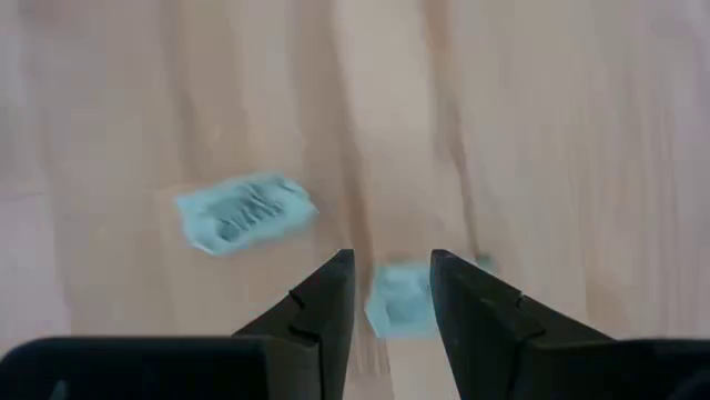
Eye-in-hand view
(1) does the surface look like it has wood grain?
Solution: yes, it has streaky wood grain running through it.
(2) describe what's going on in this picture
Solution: a black two-fingered gripper reaches in from the bottom over a pale wooden surface. two light teal packet-like items lie on it, one off to the left and the other by the gripper's fingertips. the whole shot is a bit blurry.
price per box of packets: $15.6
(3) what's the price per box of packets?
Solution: it's $15.6 per box.
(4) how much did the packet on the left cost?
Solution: can't tell from the photo.
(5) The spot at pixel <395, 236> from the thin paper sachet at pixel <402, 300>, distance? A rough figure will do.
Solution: 3 cm.
